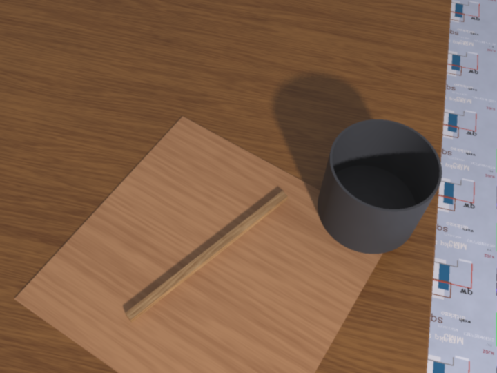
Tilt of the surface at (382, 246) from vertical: 0°
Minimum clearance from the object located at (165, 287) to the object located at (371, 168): 1.3 inches
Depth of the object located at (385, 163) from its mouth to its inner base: 2.9 inches
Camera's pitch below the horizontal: 57°
